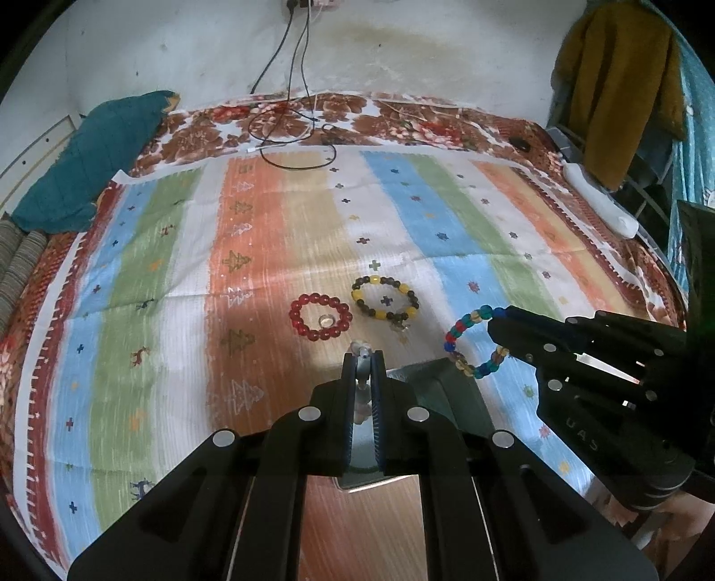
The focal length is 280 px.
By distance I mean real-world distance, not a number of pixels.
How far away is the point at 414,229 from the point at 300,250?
0.195 m

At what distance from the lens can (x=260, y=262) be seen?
1.193 ft

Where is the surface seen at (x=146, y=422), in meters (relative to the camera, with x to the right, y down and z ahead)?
(-0.232, 0.137, 0.203)

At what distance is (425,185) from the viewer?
0.559m

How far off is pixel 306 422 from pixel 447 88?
1.178m

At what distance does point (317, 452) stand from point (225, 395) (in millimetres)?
226

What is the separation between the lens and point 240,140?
1.950 feet

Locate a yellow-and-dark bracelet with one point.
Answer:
[385,299]

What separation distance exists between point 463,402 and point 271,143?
0.689 m

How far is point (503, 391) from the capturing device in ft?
0.933

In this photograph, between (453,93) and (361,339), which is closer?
(361,339)

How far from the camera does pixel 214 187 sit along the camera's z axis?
462 mm

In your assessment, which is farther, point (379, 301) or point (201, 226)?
point (201, 226)

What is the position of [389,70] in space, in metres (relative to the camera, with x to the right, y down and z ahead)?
(0.097, -0.799, 0.735)

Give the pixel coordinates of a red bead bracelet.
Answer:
(320, 316)

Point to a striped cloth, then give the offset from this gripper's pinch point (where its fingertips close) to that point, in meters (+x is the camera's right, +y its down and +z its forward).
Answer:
(276,214), offset (-0.143, -0.169, 0.301)

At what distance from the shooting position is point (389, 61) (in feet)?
2.306

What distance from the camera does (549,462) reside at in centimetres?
22.2

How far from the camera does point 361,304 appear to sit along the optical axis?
34.4 centimetres
